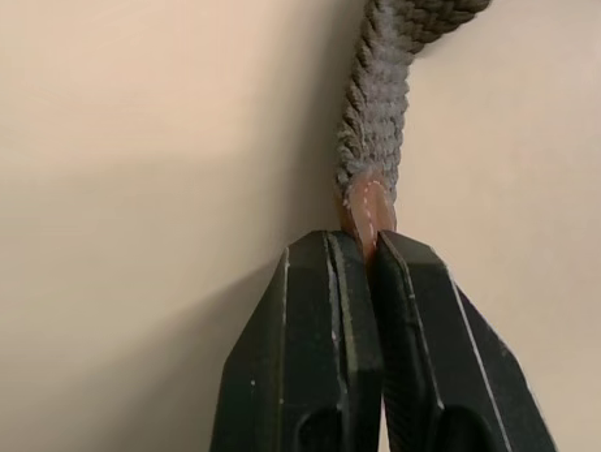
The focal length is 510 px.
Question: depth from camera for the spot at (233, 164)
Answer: 95 mm

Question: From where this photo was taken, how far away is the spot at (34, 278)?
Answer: 79 mm

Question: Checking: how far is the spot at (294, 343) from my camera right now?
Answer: 63 mm

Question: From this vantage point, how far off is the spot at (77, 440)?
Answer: 79 mm

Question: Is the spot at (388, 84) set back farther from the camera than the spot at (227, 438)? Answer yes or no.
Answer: yes

